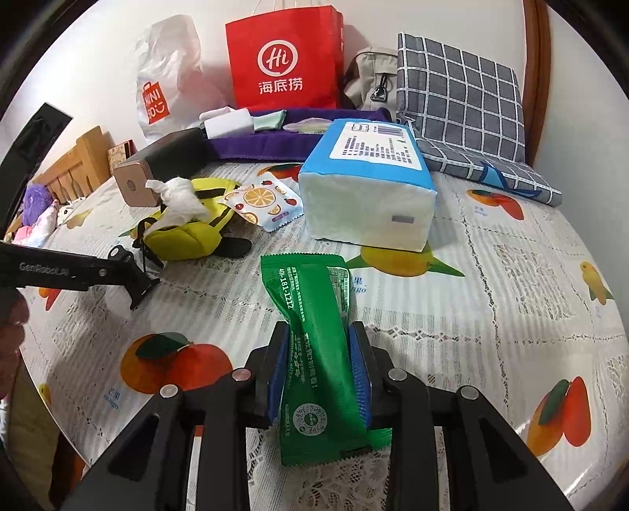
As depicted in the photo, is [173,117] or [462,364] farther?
[173,117]

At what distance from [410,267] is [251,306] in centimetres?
10.8

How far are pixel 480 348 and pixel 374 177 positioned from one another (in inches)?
4.77

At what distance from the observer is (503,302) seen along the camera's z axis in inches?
5.23

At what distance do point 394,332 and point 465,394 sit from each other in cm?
6.6

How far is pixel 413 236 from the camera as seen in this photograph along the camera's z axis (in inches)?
6.33

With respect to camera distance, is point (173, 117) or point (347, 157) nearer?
point (347, 157)

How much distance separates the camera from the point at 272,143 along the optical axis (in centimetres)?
27.8

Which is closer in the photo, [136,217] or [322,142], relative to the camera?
[322,142]

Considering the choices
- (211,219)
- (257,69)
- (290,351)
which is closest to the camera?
(290,351)

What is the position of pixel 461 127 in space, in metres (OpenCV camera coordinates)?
(0.248, -0.245, 0.318)

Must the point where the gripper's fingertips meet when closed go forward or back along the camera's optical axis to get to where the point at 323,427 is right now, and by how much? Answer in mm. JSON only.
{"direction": "back", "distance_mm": 42}

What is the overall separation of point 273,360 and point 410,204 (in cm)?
12.0

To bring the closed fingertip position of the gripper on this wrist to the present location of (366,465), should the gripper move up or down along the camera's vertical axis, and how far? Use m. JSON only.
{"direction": "down", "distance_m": 0.050}

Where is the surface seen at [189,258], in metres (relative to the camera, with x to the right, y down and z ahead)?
(-0.096, -0.006, 0.160)

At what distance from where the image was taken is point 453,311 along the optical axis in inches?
5.21

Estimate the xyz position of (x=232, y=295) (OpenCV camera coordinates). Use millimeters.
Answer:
(-56, 18, 148)

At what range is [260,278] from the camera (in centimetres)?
15.7

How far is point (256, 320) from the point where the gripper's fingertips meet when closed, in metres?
0.039

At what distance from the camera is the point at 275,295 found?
131 mm

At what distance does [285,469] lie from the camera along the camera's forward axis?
0.258 ft

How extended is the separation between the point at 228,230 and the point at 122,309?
0.369 ft

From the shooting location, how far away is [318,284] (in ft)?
0.433

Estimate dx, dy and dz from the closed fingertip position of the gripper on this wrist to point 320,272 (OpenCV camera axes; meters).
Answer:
(-0.001, -0.033, 0.008)

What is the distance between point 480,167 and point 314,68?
0.355 metres

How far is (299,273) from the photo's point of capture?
13.6 centimetres

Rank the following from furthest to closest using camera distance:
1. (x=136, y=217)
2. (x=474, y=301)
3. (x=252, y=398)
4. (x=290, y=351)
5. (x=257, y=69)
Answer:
1. (x=257, y=69)
2. (x=136, y=217)
3. (x=474, y=301)
4. (x=290, y=351)
5. (x=252, y=398)
